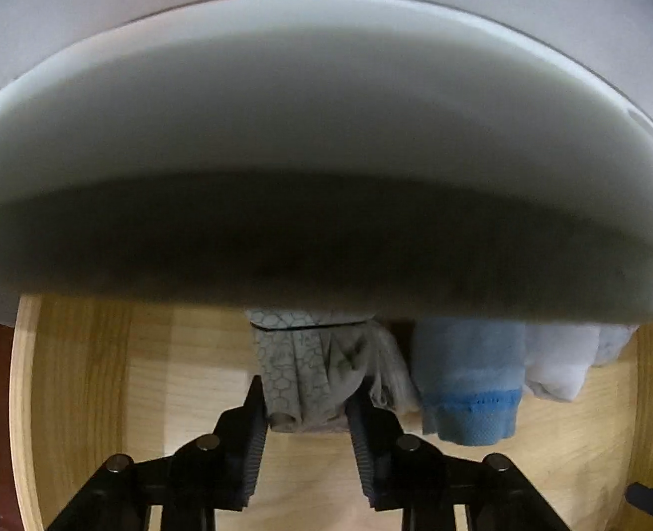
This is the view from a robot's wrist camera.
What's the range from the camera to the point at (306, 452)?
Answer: 14.4 centimetres
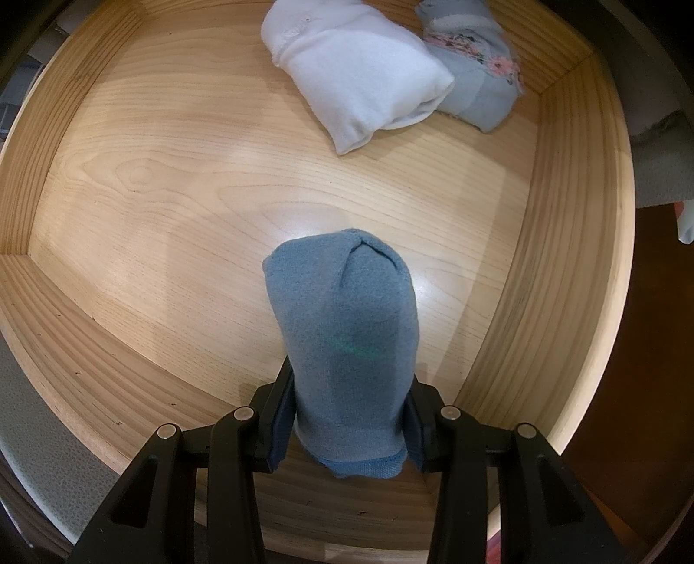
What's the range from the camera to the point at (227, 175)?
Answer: 12.8 centimetres
